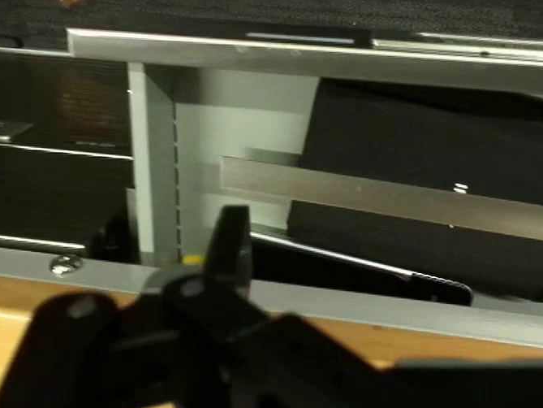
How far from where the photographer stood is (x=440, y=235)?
445mm

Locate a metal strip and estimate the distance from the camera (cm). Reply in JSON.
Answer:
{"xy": [400, 201], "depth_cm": 44.7}

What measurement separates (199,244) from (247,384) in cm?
42.2

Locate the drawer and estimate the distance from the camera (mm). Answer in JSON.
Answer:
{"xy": [270, 57], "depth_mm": 387}

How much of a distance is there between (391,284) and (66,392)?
15.33 inches

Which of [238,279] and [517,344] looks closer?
[238,279]

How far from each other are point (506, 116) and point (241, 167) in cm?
20.6

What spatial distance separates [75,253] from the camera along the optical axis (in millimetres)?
459

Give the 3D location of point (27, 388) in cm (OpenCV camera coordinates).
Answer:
(-3.5, 2.7, 8.9)

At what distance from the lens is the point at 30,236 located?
47.8cm

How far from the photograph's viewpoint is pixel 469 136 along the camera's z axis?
42.3 cm

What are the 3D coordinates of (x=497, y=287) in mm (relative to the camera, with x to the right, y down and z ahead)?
(171, 63, 443)

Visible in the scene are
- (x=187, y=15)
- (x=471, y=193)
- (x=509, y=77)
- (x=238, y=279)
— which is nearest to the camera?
(x=238, y=279)

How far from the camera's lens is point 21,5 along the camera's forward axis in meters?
1.448

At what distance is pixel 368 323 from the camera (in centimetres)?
38.5

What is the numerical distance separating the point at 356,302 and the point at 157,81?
210 mm

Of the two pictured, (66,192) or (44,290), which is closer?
(44,290)

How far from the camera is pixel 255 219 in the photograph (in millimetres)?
499

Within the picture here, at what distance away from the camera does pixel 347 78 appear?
384mm
